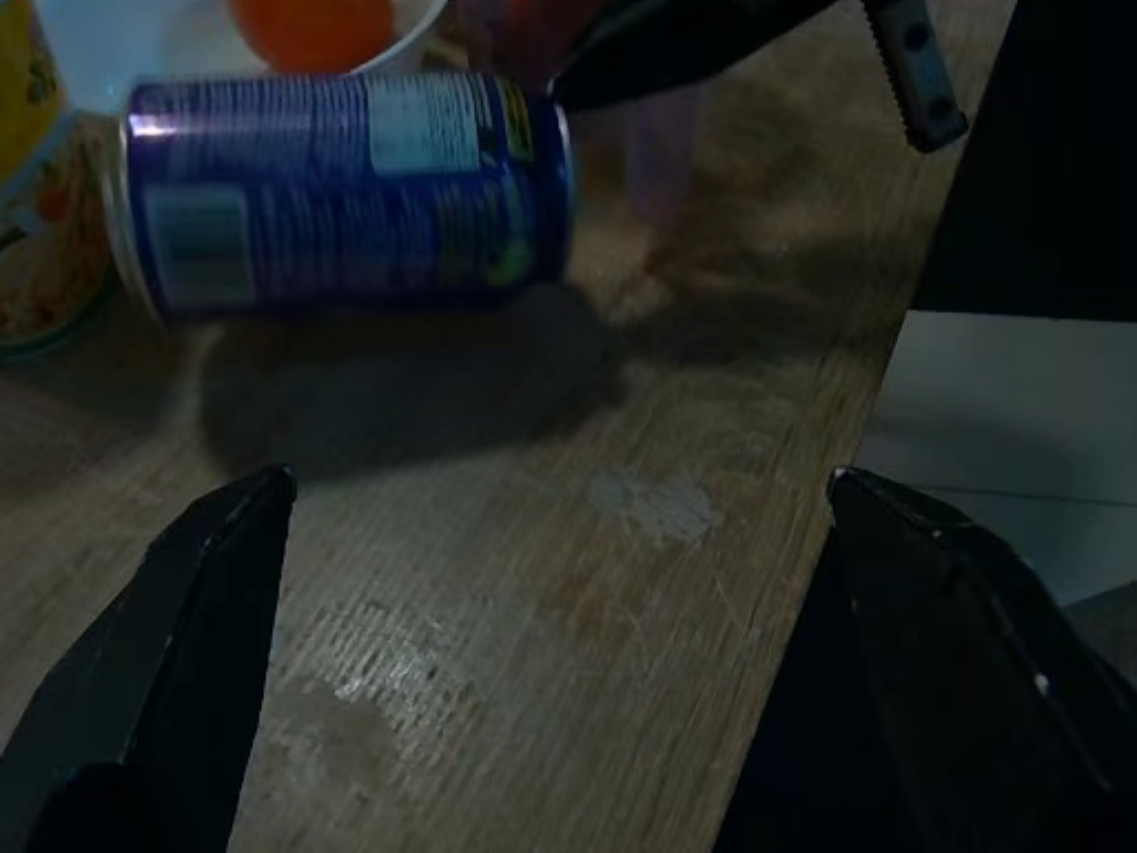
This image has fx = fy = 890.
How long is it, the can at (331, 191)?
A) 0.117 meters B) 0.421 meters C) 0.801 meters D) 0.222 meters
A) 0.117 meters
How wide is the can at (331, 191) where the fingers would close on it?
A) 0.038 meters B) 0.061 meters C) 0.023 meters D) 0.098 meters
B) 0.061 meters
